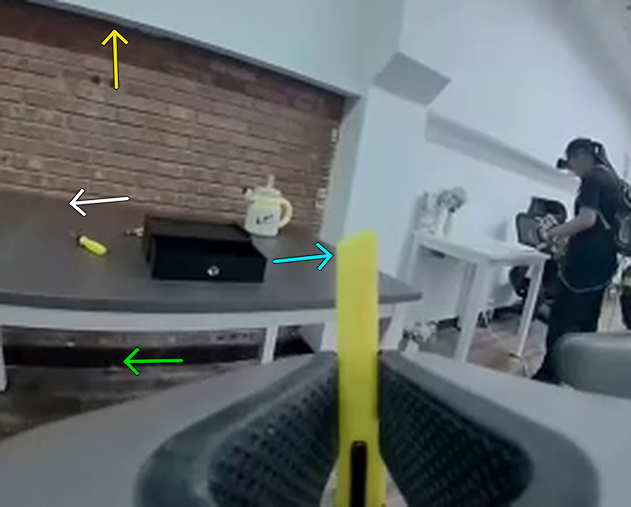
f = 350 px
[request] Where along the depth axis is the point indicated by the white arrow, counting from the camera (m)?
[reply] 1.05
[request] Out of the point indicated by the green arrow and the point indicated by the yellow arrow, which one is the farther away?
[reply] point indicated by the green arrow
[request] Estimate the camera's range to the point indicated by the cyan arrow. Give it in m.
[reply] 1.15
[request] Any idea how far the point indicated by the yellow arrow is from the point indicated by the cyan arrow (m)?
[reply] 1.16
